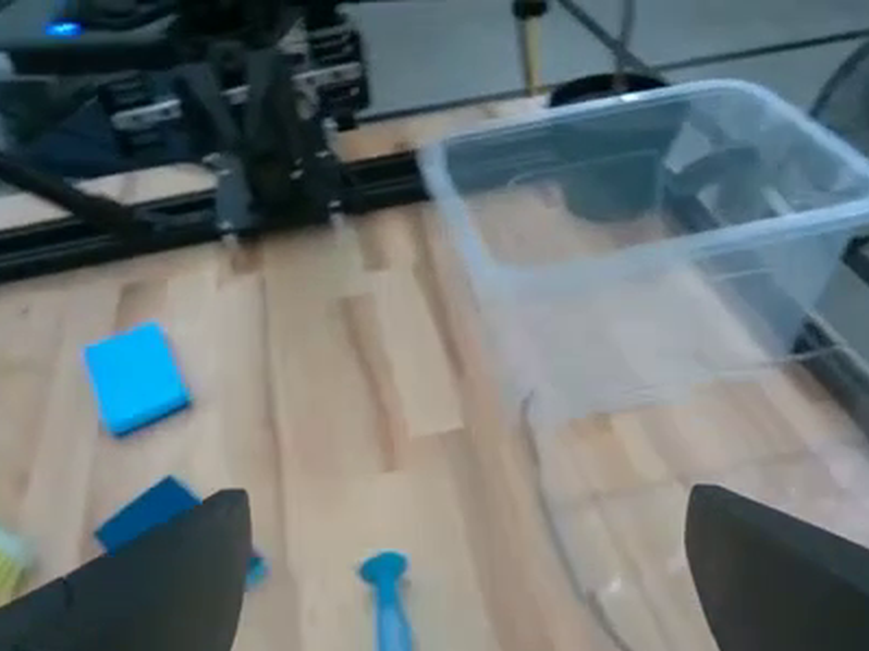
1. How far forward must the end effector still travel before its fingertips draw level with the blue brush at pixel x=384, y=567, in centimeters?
25.2
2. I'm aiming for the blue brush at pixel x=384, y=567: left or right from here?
left
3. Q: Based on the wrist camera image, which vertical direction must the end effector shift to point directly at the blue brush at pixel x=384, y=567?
down
